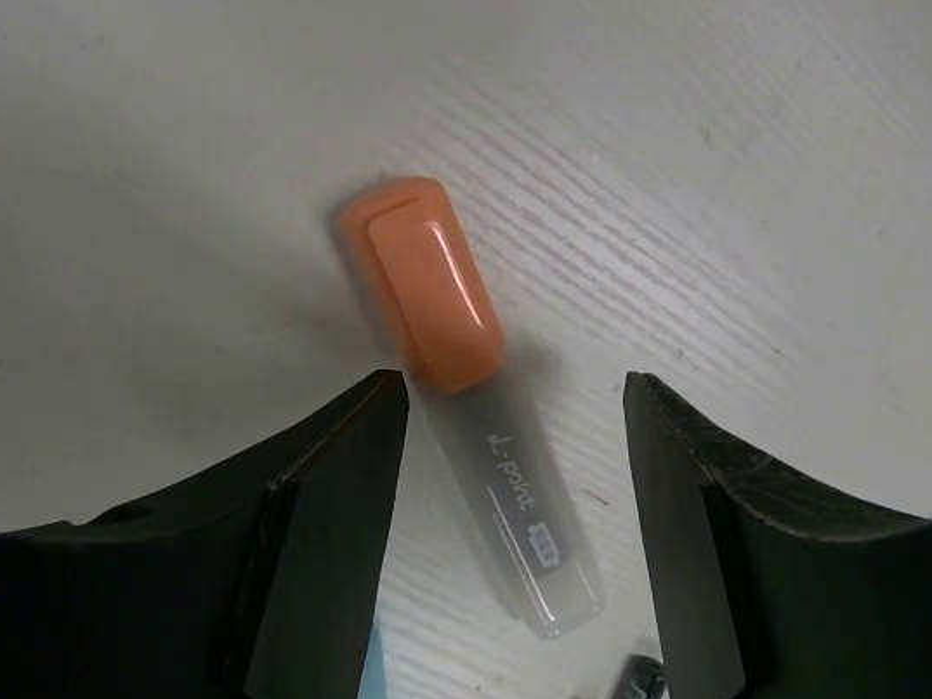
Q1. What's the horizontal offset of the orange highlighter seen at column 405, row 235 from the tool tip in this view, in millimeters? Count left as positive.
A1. +21

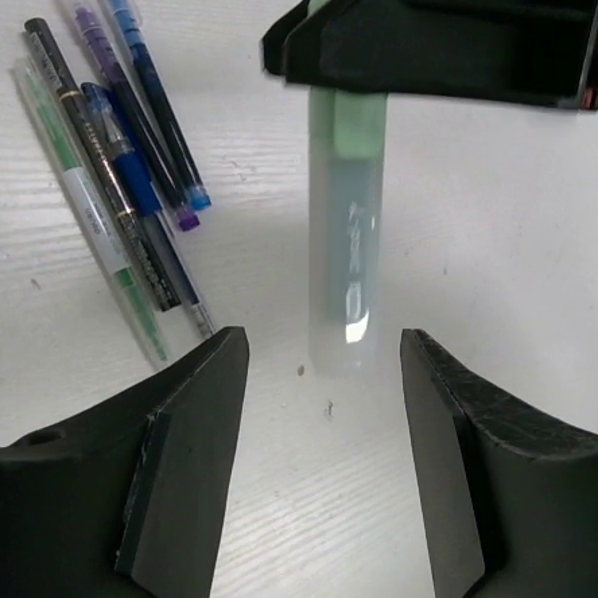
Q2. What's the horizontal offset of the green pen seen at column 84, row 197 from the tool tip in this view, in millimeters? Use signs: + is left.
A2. +106

